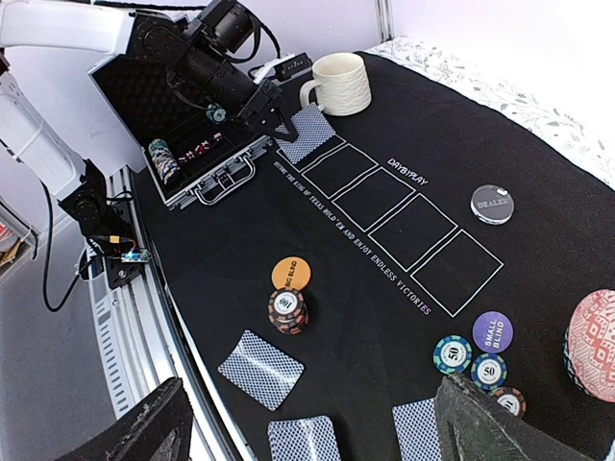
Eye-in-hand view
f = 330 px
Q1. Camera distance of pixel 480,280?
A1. 338 mm

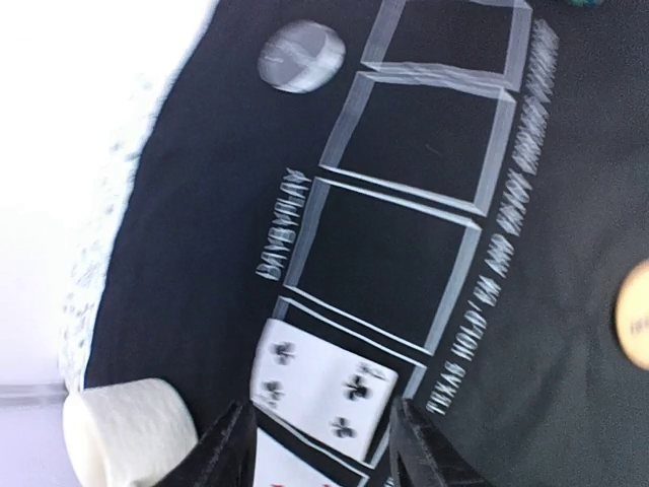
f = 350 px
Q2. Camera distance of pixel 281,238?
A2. 222 mm

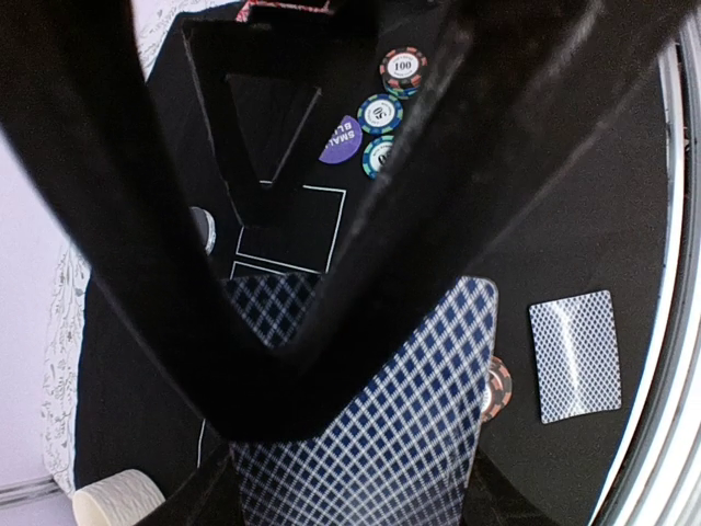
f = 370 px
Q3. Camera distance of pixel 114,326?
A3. 389 mm

